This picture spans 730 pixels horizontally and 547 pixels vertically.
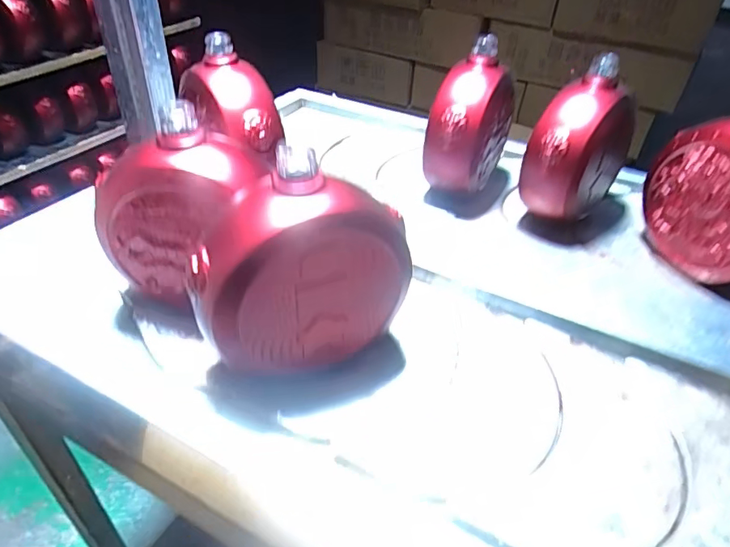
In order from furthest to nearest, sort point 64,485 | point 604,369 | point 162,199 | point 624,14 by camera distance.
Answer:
point 624,14
point 64,485
point 604,369
point 162,199

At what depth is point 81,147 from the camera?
1089mm

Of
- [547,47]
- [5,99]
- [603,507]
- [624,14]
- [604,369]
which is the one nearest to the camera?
[603,507]

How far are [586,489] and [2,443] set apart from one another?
1.219 meters

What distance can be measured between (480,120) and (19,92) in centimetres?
91.7

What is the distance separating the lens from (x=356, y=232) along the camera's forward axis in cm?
28.8

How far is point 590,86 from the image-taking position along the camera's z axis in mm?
460

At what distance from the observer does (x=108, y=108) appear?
45.38 inches

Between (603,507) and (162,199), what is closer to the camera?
(603,507)

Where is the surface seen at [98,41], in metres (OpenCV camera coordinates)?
(-0.549, -0.477, 1.037)

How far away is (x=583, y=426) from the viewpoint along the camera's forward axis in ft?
1.107

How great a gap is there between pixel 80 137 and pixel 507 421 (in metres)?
1.131

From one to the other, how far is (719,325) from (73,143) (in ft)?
3.895

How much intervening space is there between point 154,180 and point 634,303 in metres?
0.379

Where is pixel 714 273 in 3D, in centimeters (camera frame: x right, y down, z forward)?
(30.5, 0.0, 44.0)

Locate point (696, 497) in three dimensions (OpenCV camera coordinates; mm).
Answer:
(197, 133, 300)

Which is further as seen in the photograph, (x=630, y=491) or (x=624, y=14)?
(x=624, y=14)

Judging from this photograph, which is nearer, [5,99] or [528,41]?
[5,99]

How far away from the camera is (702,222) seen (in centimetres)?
43.8

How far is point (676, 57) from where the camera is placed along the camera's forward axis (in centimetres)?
140.3

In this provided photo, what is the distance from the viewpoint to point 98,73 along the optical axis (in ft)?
3.512

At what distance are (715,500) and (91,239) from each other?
0.538m

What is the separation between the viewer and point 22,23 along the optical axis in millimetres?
906
